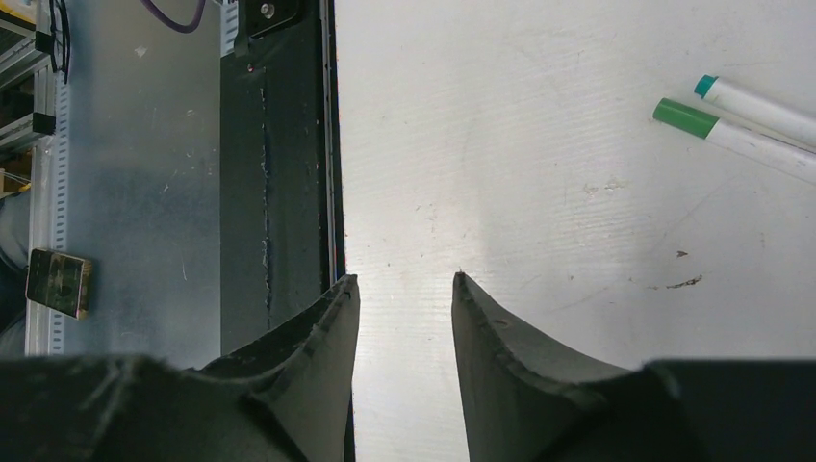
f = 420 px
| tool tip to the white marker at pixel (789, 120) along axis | 9.3 centimetres. |
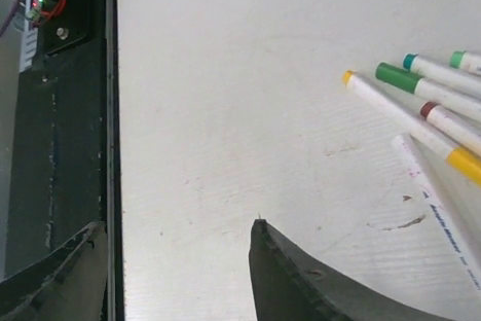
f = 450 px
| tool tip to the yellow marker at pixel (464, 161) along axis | 10.1 centimetres. |
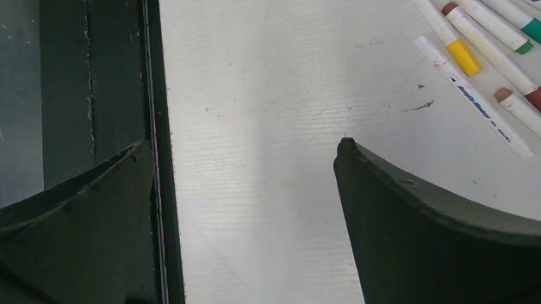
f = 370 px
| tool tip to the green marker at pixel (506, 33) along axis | 14.4 centimetres. |
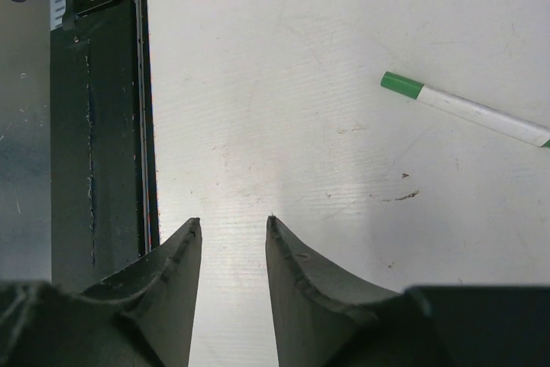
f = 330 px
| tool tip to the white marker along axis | 9.8 centimetres. |
